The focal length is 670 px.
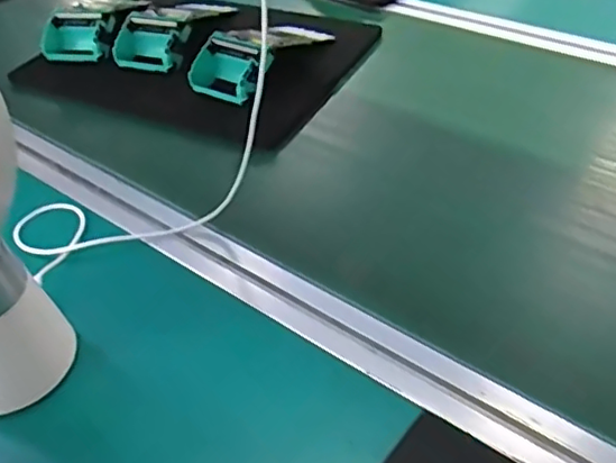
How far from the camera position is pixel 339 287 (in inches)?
21.33

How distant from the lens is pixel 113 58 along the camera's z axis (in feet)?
2.361

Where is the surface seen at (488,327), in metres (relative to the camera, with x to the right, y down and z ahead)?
(0.165, 0.088, 0.618)

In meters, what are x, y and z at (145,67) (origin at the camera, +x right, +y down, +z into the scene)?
(-0.172, -0.173, 0.709)

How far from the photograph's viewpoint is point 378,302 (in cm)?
56.4

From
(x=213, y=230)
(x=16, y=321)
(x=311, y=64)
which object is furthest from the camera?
(x=311, y=64)

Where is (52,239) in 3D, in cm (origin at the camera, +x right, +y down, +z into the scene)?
(-20.5, 0.7, 53.5)

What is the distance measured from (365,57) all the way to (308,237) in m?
0.255

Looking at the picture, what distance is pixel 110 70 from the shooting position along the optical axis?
2.367 ft

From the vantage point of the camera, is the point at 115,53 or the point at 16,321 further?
the point at 115,53

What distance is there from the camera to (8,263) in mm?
389

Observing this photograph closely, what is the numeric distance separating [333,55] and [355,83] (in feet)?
0.145

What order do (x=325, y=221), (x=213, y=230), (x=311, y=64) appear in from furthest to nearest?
(x=311, y=64) > (x=325, y=221) > (x=213, y=230)

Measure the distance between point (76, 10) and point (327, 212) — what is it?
1.285ft

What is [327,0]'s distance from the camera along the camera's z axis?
32.02 inches

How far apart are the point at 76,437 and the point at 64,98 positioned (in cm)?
38.2

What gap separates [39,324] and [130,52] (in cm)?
40.9

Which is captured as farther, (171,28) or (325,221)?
(171,28)

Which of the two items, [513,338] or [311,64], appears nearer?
[513,338]

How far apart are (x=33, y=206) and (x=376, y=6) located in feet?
1.567

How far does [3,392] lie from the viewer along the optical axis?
40.9cm

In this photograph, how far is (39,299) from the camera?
0.409 meters

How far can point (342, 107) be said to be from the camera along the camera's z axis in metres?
0.668
